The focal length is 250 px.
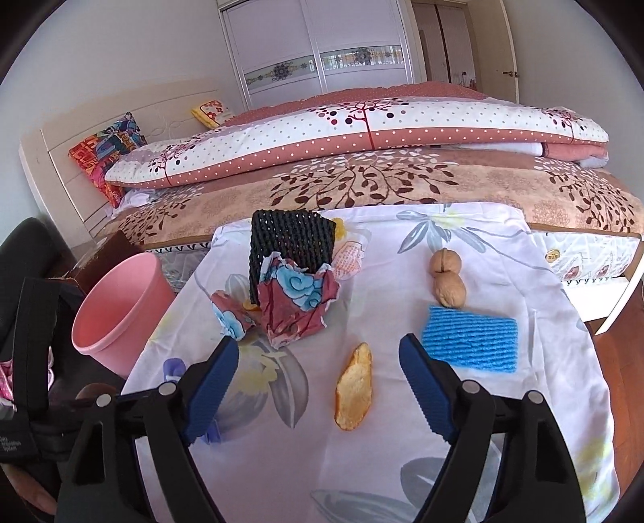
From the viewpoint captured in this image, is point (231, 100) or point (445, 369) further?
point (231, 100)

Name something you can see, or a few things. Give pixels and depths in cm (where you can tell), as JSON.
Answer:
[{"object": "blue foam net", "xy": [471, 342]}, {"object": "bin", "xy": [121, 310], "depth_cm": 38.7}, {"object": "black net", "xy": [290, 246]}, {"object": "crumpled red-and-blue wrapper", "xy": [298, 306], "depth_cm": 20.8}, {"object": "orange peel", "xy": [354, 394], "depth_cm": 16.6}]

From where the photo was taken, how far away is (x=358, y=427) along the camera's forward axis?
0.155 m

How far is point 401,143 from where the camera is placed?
49.7cm

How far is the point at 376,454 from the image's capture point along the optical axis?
0.448 ft

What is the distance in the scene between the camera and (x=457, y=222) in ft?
0.970

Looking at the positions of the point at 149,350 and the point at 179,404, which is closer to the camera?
the point at 179,404

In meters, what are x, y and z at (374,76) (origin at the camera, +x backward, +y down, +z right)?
(-1.773, -1.880, 0.524)

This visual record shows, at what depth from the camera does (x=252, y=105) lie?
2.177 m

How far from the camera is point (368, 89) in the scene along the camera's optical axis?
3.980 feet

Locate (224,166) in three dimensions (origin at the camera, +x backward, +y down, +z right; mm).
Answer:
(-595, -291, -260)

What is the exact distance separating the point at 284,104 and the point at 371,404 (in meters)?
1.739

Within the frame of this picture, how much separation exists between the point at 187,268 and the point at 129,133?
2.868 ft

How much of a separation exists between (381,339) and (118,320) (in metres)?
0.499

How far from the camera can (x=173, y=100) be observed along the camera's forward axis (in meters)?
1.102

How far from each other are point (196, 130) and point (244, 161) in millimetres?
1216

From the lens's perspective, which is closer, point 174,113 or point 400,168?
point 400,168

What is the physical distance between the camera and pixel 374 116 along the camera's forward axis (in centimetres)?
47.4
